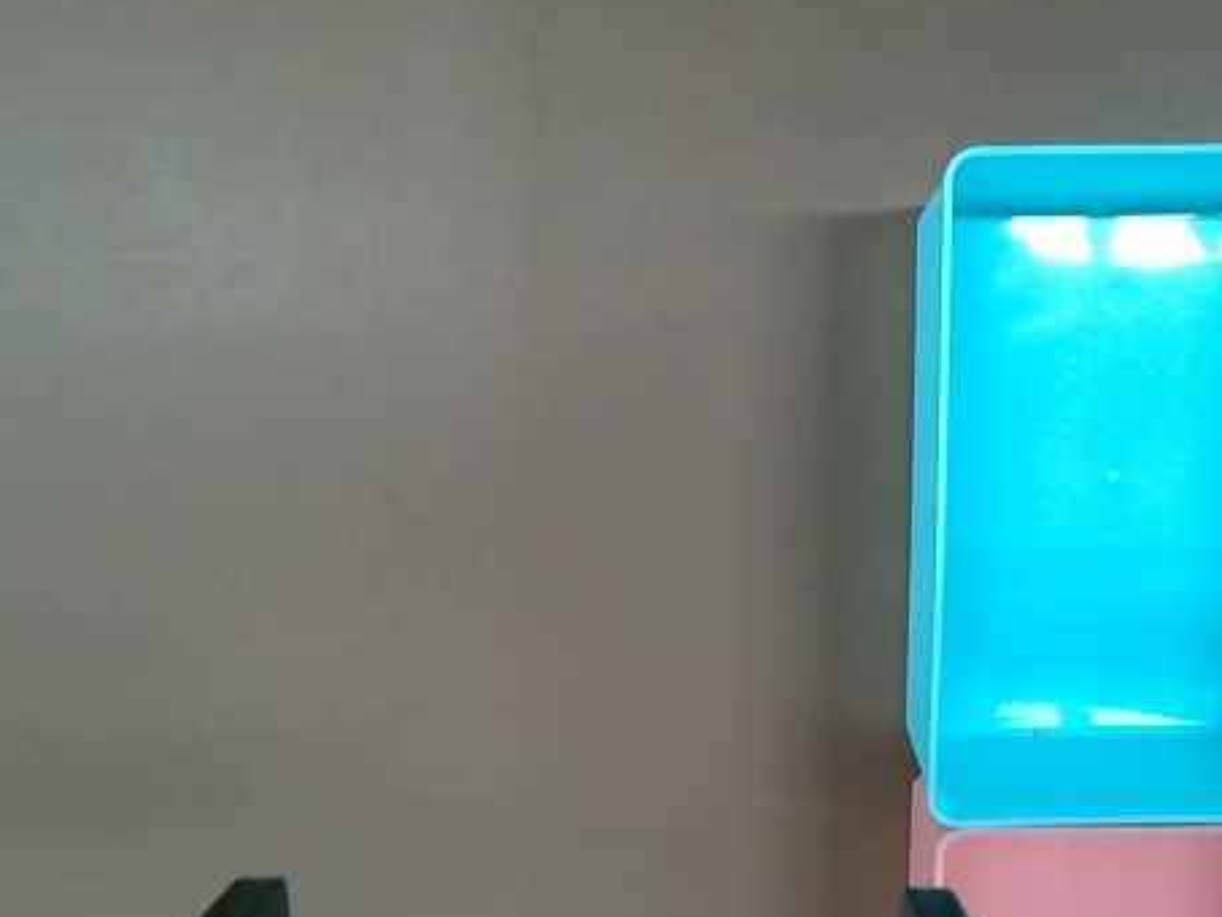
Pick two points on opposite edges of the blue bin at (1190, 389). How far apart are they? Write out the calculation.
Real size ~ 32.4 cm
Opposite edges: (1185, 821), (1202, 147)
Apparent size = sqrt((1202 - 1185)**2 + (821 - 147)**2) = 674 px
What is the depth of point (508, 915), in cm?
62.5
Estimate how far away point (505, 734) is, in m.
0.609
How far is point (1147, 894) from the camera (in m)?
0.617
